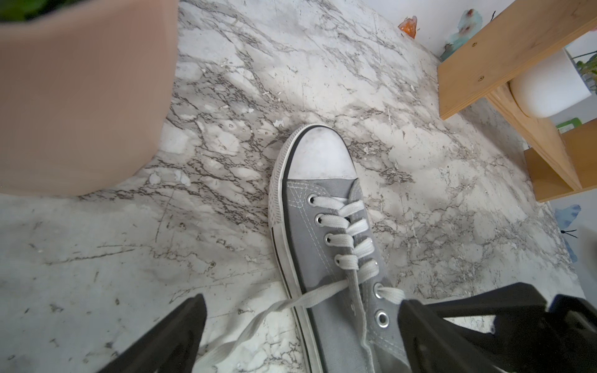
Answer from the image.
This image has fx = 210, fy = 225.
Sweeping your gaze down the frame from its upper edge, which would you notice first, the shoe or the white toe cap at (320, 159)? the white toe cap
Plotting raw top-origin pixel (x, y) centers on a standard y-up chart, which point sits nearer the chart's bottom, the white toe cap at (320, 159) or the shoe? the white toe cap
